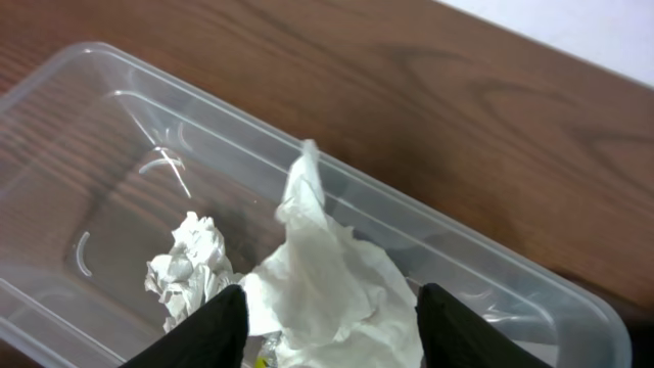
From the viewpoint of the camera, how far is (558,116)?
1.028 feet

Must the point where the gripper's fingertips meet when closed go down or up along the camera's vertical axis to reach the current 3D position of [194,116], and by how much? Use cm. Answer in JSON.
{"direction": "up", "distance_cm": 7.4}

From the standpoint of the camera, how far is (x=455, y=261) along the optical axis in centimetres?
18.7

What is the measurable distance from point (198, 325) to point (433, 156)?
0.249 metres

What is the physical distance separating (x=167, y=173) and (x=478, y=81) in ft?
0.961

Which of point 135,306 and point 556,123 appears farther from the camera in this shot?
point 556,123

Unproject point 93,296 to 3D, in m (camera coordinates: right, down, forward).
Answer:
(-0.157, 0.075, 0.219)

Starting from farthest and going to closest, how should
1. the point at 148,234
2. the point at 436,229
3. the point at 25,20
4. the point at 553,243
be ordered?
the point at 25,20 → the point at 553,243 → the point at 148,234 → the point at 436,229

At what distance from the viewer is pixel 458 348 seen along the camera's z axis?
63mm

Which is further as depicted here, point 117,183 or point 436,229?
point 117,183

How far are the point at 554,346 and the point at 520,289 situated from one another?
0.111 ft

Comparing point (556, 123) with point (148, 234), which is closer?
point (148, 234)

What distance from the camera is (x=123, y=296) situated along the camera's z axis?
22.0 centimetres

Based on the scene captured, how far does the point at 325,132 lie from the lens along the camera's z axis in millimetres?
284

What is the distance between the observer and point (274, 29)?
0.323 meters

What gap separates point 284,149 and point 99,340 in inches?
6.87

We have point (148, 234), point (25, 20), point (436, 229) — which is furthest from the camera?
point (25, 20)

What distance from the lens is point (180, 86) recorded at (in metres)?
0.174

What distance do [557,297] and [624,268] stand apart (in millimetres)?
163

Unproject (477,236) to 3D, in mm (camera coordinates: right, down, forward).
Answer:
(72, 25, 160)

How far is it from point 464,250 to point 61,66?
23.2cm

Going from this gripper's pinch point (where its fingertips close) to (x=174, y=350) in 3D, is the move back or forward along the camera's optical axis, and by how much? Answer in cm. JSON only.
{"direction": "back", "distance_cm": 3.3}

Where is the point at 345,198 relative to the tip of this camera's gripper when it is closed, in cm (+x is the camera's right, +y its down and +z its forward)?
(1.0, -2.6, 9.4)

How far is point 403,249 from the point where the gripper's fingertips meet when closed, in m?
0.123

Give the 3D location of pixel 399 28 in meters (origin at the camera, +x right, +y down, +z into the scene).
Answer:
(0.071, -0.160, 0.338)

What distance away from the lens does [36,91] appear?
168mm

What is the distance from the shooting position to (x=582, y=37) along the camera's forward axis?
32.0cm
